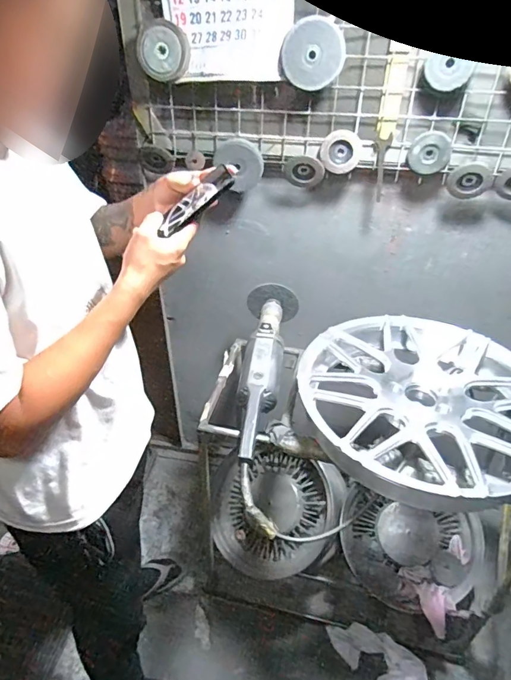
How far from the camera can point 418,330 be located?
101.3cm

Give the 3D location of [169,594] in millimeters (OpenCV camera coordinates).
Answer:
(-246, 724, 1245)

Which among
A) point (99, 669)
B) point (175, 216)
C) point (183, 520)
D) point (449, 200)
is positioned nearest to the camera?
point (175, 216)

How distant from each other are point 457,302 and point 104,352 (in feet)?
3.133

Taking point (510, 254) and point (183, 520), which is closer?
point (510, 254)

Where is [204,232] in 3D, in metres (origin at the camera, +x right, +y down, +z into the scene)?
(-0.137, -0.286, 1.167)

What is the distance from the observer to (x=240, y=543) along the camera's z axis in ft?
3.855

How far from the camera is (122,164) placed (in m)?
2.146

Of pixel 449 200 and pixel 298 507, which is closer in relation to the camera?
pixel 449 200

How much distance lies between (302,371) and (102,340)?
0.460m

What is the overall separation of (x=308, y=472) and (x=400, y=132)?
849 millimetres

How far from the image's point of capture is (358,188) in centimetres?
103.5

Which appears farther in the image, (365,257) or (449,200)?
(365,257)

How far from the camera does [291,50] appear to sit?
842 millimetres

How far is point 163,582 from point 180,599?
0.220ft

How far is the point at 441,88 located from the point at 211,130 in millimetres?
479

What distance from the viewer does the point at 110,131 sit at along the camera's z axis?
2047 millimetres

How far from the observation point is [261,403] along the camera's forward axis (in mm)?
896

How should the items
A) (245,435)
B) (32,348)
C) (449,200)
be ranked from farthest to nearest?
(449,200), (245,435), (32,348)

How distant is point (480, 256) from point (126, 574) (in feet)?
4.251

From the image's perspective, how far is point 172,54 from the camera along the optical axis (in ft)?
2.880

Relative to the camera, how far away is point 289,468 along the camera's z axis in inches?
47.02

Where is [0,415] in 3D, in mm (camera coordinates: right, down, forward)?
(-271, 80, 466)
